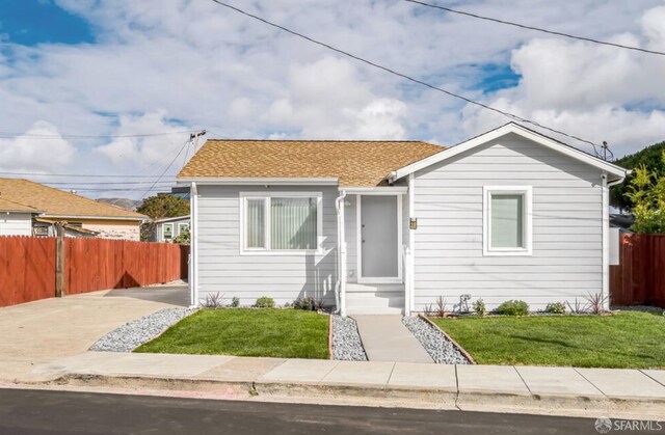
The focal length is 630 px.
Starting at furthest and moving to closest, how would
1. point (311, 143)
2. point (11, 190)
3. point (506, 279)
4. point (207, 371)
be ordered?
point (11, 190), point (311, 143), point (506, 279), point (207, 371)

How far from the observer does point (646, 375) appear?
28.2ft

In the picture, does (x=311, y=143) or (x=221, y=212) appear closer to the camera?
(x=221, y=212)

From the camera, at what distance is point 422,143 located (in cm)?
1922

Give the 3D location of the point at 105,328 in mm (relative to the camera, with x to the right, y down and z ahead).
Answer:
(-4488, 2198, 12500)

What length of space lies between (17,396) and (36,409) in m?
0.86

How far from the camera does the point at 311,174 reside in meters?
15.4

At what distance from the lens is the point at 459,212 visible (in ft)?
46.4

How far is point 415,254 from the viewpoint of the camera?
14109 millimetres

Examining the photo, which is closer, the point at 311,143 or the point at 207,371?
the point at 207,371

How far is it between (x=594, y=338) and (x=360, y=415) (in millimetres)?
5776

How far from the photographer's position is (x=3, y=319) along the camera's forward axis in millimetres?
13727

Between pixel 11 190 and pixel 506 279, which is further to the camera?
pixel 11 190

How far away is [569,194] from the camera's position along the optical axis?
14203 mm

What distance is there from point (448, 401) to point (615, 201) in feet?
136

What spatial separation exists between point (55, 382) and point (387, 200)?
29.7 feet

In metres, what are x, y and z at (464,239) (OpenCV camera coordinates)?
(2.96, 0.49, 14.14)

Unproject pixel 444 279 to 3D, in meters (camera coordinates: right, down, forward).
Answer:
(2.50, 1.39, 14.13)

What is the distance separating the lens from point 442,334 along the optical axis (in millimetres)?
11617

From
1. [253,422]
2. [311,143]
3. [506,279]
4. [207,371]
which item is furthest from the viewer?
[311,143]

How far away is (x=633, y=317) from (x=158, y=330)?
9885mm

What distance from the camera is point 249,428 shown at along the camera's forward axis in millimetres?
6449

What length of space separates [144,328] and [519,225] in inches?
329
